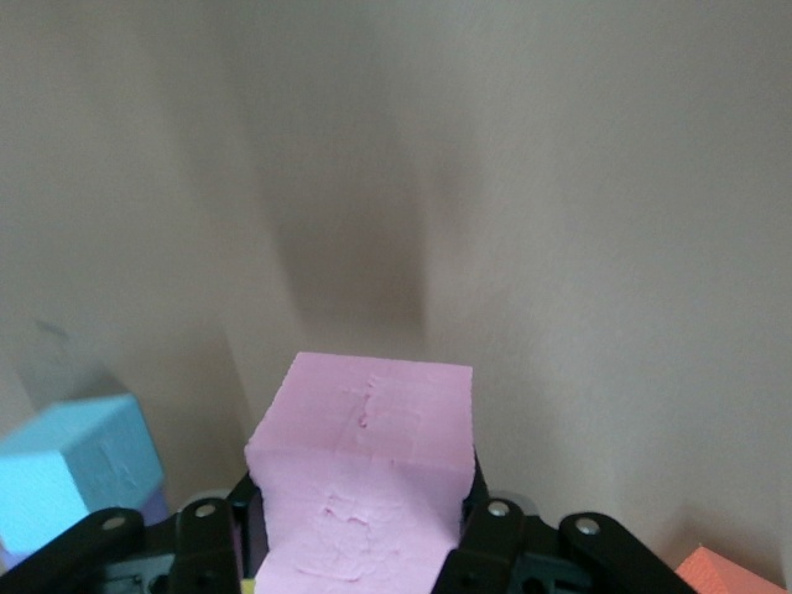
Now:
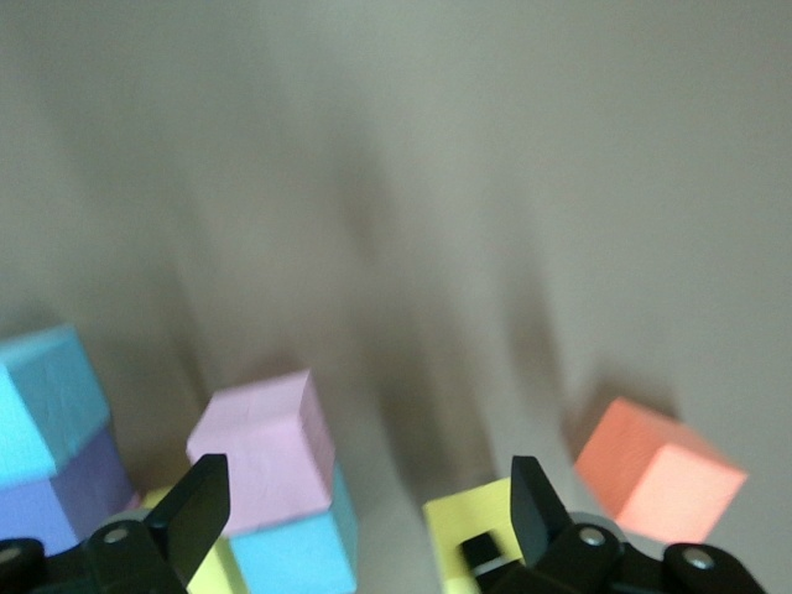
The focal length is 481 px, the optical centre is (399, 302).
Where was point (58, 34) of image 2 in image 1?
[138, 123]
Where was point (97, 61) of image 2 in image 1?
[170, 149]
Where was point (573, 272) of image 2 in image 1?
[666, 407]
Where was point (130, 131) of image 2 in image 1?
[197, 219]
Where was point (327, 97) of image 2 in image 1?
[398, 196]
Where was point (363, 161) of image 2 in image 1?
[431, 266]
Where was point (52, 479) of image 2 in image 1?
hidden
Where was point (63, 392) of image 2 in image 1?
[119, 465]
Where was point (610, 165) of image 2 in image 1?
[731, 293]
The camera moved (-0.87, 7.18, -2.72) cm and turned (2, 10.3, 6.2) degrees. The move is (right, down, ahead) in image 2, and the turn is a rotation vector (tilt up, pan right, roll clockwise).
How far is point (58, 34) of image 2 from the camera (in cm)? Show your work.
Same point in image 1: (138, 123)
Lens distortion: small
With the camera's turn undone = (138, 123) rotated by (-2, -10.3, -6.2) degrees = (-3, 157)
Disparity in y = 157 - 34 = 123 px
Pixels from centre = 157 - 302 = -145 px
Depth = (focal length * move down - pixels from centre * move ahead) / disparity = (481 * 7.18 - (-145) * (-2.72)) / 123 = (3453.58 - 394.4) / 123 = 3059.18 / 123 = 24.9 cm
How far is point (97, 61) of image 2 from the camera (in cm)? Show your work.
Same point in image 1: (170, 149)
Lens distortion: small
With the camera's turn undone = (170, 149) rotated by (-2, -10.3, -6.2) degrees = (39, 184)
Disparity in y = 184 - 61 = 123 px
Pixels from centre = 184 - 302 = -118 px
Depth = (focal length * move down - pixels from centre * move ahead) / disparity = (481 * 7.18 - (-118) * (-2.72)) / 123 = (3453.58 - 320.96) / 123 = 3132.62 / 123 = 25.5 cm
